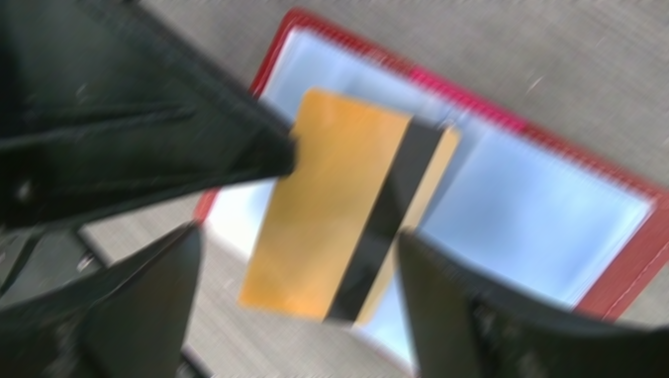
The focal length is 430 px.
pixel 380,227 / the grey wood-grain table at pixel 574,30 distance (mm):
91
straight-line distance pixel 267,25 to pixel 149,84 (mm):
90
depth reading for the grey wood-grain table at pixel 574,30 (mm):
147
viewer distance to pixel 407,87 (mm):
156
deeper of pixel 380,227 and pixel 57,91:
pixel 380,227
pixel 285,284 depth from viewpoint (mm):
152
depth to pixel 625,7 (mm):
142
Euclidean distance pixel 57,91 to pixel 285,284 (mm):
93
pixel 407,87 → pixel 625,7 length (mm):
71
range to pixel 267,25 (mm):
180
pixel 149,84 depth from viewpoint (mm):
103
